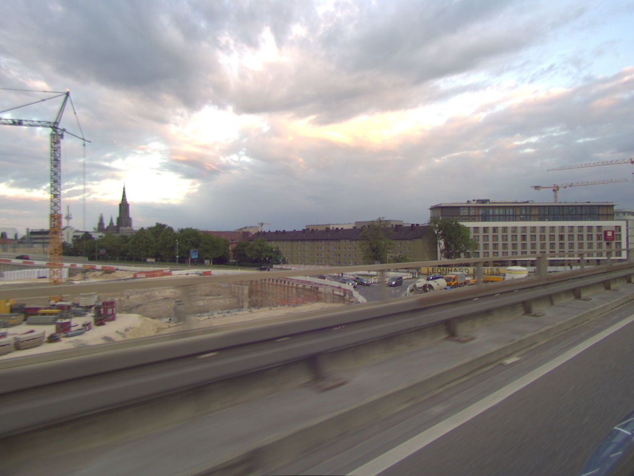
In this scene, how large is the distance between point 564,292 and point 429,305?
50.1 meters

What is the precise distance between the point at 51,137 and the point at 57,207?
10.9m

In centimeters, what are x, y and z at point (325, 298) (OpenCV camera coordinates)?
(154, 1091, 7332)

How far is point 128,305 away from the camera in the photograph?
7838 cm

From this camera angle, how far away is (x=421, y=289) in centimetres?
7671

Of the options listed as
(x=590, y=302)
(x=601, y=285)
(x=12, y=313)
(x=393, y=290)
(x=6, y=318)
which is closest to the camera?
(x=590, y=302)

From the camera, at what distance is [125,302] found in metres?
78.7

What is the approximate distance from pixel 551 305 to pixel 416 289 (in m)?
68.5

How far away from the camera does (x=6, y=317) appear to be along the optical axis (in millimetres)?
42728

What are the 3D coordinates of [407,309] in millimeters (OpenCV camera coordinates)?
(12820, 9740, 56294)

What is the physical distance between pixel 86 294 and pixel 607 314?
226 ft

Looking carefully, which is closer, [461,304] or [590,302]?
[590,302]

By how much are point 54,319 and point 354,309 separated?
40260 mm

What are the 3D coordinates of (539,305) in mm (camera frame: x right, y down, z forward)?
(4017, 1166, 7180)

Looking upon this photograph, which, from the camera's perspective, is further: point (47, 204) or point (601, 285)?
point (47, 204)

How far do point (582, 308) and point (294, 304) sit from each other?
65434mm

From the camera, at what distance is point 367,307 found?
178ft

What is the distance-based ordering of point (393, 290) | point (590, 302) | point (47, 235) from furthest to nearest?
point (393, 290), point (47, 235), point (590, 302)

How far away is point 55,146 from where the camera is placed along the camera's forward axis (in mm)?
62573

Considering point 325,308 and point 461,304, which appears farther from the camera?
point 325,308

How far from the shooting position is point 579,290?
28.3 ft

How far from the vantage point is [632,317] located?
740 centimetres

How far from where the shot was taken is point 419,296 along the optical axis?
66.0 metres
